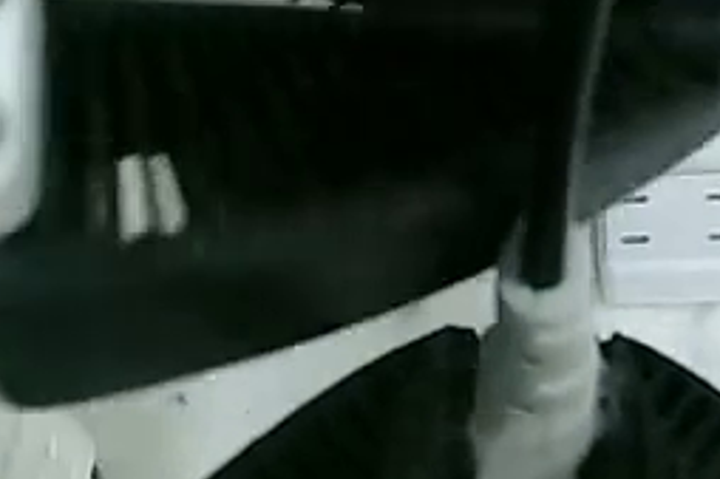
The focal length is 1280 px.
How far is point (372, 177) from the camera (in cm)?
9.1
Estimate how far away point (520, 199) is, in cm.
10.3
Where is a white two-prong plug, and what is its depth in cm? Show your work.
Pixel: (525, 446)
Edge pixels: (478, 386), (601, 410)
Size in the image = √((601 - 478)² + (410 - 386)²) = 125 px
Physical size ≈ 1.2 cm
Distance = focal length · physical size / size in the image = 1280 · 1.2 / 125 = 12.3 cm
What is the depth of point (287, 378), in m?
0.322
